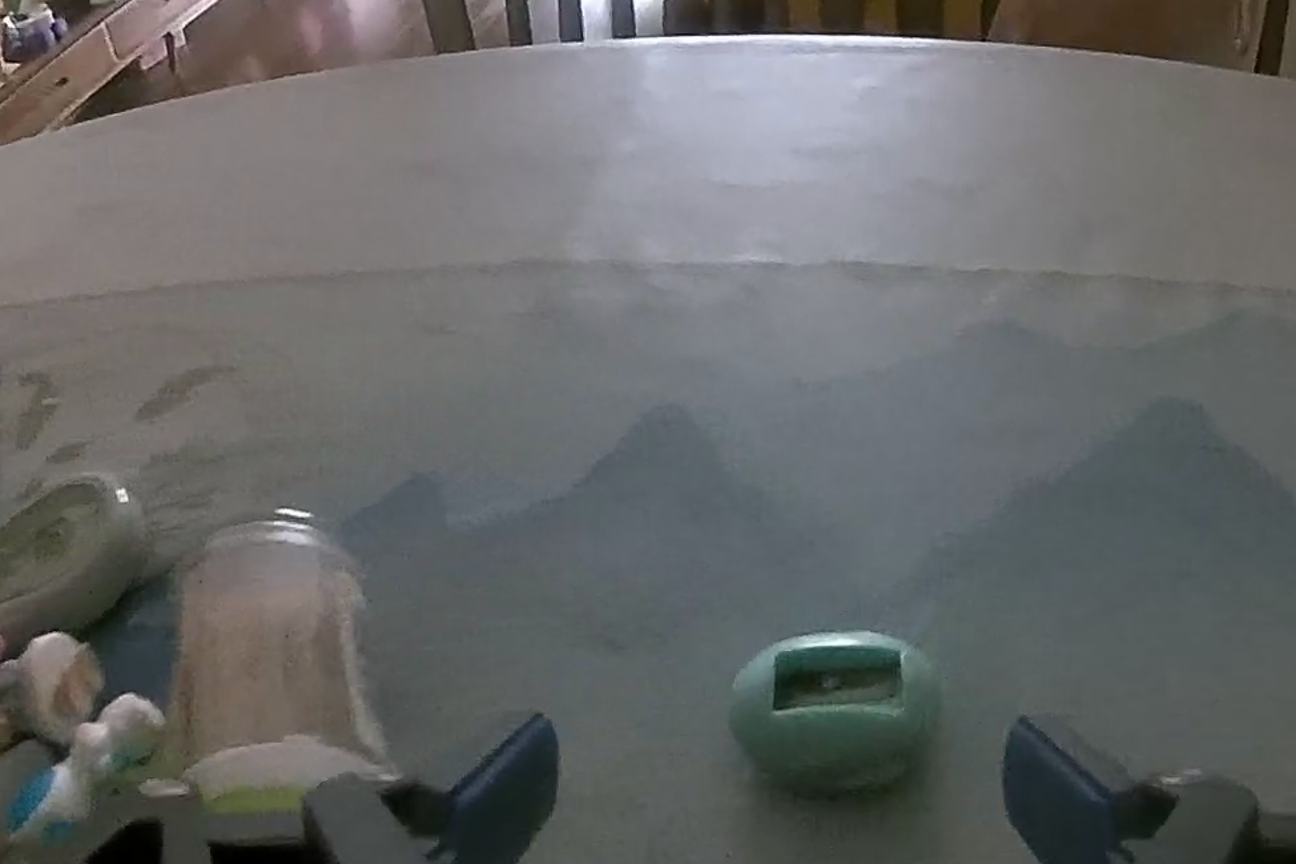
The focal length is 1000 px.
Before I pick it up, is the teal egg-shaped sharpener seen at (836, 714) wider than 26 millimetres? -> yes
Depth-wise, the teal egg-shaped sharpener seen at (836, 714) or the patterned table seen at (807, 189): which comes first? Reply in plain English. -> Between the teal egg-shaped sharpener seen at (836, 714) and the patterned table seen at (807, 189), the one more in the foreground is the teal egg-shaped sharpener.
